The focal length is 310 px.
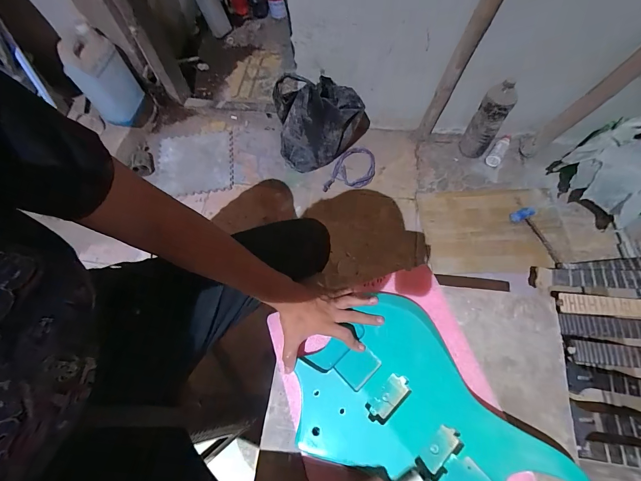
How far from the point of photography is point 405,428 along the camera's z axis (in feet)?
1.59

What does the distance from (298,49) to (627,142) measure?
1.05 metres

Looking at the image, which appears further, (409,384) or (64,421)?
(409,384)

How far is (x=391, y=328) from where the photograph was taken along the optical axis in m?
0.54

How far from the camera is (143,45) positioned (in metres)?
1.13

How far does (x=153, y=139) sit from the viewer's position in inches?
53.43

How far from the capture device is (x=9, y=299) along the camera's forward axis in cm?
27.0

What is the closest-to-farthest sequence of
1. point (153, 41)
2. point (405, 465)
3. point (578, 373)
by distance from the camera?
point (405, 465), point (578, 373), point (153, 41)

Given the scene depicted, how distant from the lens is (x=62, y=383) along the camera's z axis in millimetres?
328

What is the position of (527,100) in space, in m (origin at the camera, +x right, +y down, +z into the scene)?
(0.744, -0.504, 1.129)

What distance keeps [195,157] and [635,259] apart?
5.186 ft

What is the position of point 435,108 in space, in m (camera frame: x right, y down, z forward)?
(0.404, -0.463, 1.103)

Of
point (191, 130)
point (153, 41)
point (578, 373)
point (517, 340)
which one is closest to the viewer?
point (517, 340)

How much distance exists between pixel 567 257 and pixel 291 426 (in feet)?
3.31

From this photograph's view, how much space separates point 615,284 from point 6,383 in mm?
1288

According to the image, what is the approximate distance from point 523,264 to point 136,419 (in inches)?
42.04

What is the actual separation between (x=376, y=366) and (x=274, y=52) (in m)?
1.56

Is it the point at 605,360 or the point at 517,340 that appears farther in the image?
the point at 605,360

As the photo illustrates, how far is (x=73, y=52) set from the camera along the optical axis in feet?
3.50

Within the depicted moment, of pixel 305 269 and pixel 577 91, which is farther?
pixel 577 91

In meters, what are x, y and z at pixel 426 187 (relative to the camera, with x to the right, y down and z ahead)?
(0.396, -0.199, 1.176)

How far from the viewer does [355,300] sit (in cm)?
54.8

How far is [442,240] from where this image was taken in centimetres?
108.4
